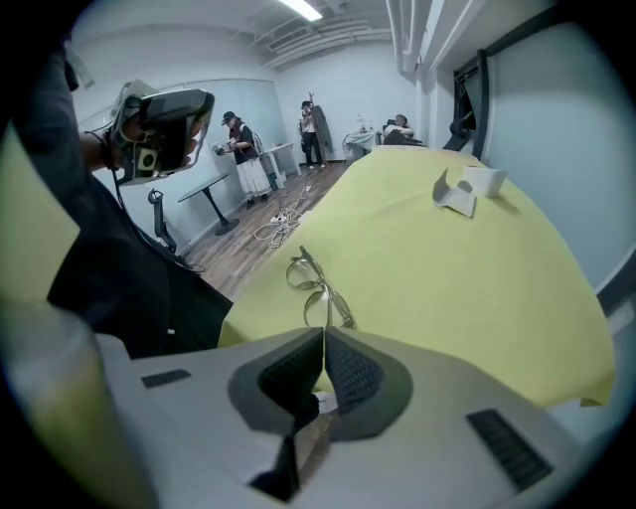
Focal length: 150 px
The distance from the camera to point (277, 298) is 0.20 metres.
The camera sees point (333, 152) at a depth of 3.10 metres.
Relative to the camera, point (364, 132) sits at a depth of 2.45 metres.
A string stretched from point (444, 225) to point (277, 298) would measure 0.32 metres.
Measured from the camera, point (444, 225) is 0.24 metres away.
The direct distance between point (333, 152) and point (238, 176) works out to 2.16 metres.
